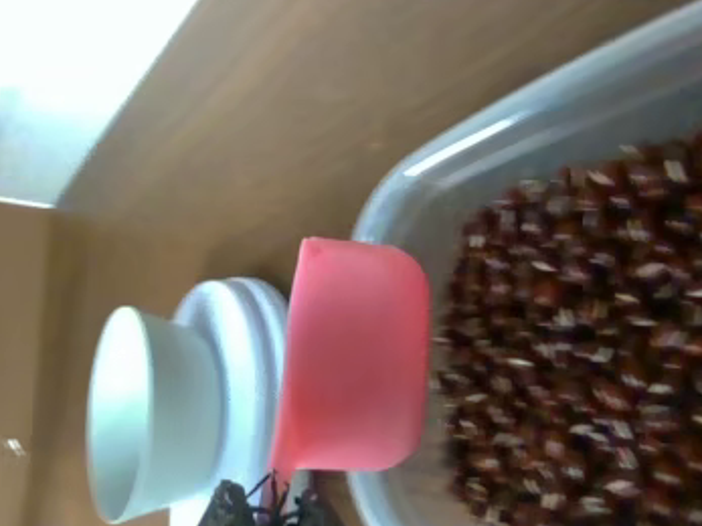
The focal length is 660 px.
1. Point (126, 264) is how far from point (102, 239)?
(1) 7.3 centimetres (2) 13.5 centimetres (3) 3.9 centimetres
(2)
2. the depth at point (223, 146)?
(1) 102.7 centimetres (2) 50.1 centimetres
(2)
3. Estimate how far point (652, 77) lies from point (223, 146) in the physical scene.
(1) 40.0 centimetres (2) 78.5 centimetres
(1)
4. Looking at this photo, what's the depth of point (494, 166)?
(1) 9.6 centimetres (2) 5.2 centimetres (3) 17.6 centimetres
(3)
